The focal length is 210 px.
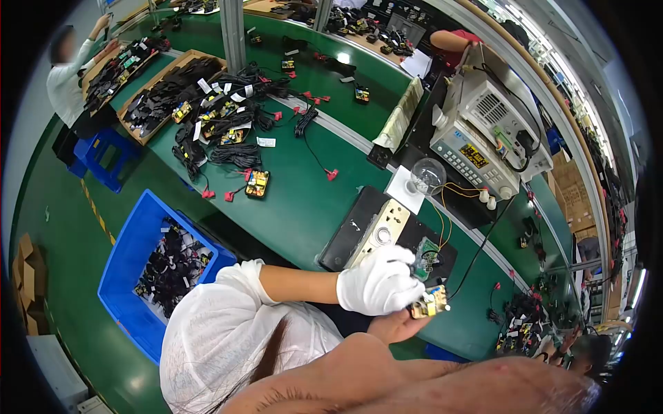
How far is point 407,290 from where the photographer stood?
22.4cm

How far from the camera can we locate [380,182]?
470mm

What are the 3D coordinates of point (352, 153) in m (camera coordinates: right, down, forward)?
(0.057, -0.142, 0.474)

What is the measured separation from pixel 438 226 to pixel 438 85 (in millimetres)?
432

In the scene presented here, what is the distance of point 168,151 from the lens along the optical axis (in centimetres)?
39.3

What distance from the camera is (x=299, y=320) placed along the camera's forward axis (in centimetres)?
28.5

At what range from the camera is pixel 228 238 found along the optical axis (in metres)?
1.235

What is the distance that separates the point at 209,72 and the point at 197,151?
0.993ft

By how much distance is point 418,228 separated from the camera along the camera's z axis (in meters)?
0.433

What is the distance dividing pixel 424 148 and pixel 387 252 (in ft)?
0.898

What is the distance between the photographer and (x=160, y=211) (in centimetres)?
71.4

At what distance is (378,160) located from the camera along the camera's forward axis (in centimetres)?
47.4

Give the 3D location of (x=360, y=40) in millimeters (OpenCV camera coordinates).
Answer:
(136, -730, 654)

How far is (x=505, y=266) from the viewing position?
501mm

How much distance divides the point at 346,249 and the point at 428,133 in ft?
1.033

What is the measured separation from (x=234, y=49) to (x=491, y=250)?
91.8cm

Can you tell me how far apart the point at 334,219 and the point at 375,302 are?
0.224 metres

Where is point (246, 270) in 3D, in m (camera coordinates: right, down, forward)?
(-0.143, 0.098, 0.349)
